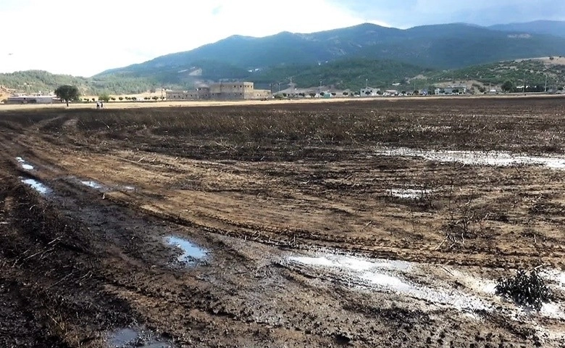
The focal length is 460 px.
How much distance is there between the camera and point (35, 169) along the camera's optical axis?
16.0 metres

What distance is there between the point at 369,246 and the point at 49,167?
13196 mm

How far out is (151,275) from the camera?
646 centimetres

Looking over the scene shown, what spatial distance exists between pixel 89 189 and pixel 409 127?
19413mm

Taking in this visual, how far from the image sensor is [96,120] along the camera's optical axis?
3916 cm

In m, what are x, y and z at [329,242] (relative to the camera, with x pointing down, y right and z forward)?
(1.15, 0.79, 7.75)

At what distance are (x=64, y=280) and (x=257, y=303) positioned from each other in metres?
2.75

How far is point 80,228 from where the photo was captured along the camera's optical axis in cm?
871

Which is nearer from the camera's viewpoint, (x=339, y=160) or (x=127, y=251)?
(x=127, y=251)

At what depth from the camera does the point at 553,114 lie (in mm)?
35844

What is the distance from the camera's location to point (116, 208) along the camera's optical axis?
34.0 feet

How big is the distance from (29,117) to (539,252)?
4952 centimetres

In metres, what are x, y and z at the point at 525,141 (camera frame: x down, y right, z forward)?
(-1.39, 10.46, 19.78)

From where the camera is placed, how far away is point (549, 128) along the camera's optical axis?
24.7 m

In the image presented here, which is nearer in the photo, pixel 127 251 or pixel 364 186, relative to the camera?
pixel 127 251

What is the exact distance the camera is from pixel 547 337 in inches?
186

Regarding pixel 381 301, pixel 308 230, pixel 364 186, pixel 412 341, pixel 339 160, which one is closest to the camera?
pixel 412 341

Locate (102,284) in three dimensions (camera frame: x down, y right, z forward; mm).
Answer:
(1478, -2409, 6148)

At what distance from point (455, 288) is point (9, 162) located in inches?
682

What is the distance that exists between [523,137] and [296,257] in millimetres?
18083

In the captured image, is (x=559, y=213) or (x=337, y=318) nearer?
(x=337, y=318)

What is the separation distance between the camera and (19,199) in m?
11.2

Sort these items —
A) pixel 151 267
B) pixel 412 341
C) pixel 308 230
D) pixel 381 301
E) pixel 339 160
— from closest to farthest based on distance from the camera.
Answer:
pixel 412 341 < pixel 381 301 < pixel 151 267 < pixel 308 230 < pixel 339 160
